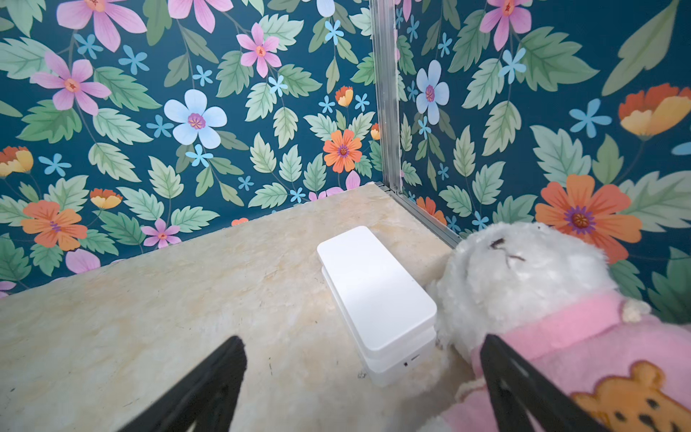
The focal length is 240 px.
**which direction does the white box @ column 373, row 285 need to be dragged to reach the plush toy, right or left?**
right

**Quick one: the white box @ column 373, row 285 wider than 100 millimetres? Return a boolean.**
false

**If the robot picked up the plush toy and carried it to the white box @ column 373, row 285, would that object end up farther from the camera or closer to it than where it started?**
farther

